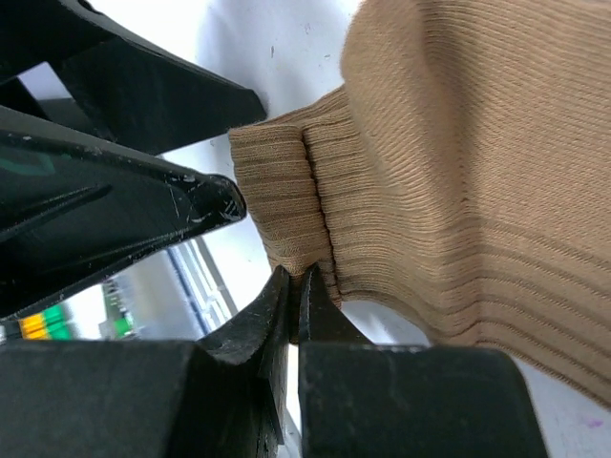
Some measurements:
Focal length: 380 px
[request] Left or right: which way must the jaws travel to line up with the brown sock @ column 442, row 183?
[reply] Right
